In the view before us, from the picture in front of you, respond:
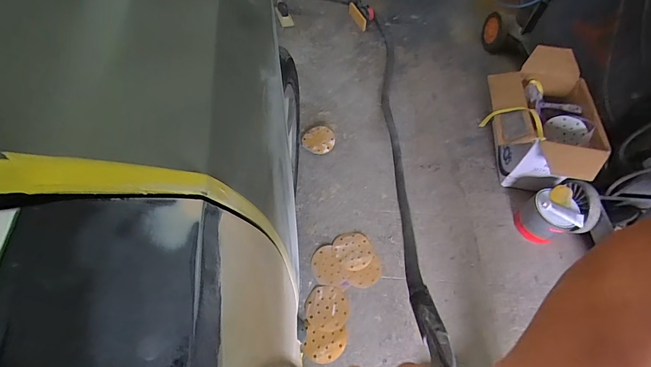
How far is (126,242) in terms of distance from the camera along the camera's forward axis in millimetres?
162

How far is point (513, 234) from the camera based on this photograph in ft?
4.538

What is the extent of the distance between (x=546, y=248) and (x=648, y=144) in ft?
1.605

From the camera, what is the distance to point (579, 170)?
4.108 feet

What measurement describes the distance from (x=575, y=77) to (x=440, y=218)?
851 mm

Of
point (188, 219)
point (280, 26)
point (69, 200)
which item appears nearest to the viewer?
point (69, 200)

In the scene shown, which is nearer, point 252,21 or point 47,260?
point 47,260

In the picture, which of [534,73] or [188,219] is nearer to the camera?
[188,219]

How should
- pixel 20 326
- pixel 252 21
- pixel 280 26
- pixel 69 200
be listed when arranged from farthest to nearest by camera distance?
pixel 280 26, pixel 252 21, pixel 69 200, pixel 20 326

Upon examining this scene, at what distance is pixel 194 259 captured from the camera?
0.188 m

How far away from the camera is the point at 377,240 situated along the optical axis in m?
1.332

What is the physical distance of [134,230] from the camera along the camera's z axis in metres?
0.168

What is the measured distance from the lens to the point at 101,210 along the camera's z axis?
0.159 m

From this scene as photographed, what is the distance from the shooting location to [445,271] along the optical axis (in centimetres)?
129.7

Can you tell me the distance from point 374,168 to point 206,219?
1349 mm

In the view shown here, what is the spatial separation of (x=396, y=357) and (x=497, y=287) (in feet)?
1.488

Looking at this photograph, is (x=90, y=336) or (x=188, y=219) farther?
(x=188, y=219)

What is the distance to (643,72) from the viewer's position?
118.6 centimetres

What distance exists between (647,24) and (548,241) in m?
0.785

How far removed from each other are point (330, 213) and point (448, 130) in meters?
0.761

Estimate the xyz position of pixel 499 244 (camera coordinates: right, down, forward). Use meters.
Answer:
(0.682, 0.237, 1.360)

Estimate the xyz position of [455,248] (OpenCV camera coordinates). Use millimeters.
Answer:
(505, 249, 1347)

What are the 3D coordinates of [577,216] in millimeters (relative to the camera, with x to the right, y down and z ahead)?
(908, 118, 1259)
